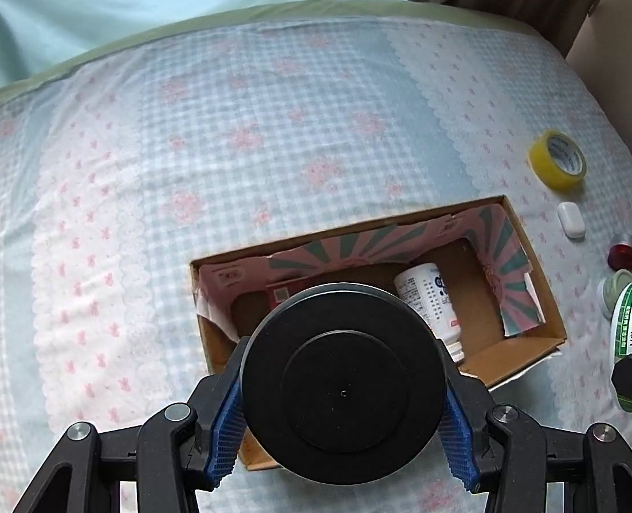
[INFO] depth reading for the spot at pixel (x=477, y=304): 38cm.
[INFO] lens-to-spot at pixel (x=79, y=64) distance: 47cm.
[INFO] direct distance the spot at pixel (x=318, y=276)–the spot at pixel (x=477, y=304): 19cm.
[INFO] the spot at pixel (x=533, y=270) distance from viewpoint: 31cm.
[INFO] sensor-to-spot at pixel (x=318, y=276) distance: 38cm.
